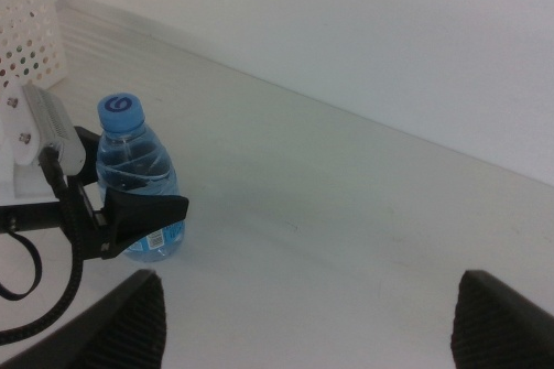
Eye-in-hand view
1. Give the straight-line distance between the bottle seen at (133,160) and the tool tip. Measure in meters. Roughly is fine. Use a full sentence.
From the fingertips, the distance to the bottle seen at (133,160) comes to 0.29 metres.
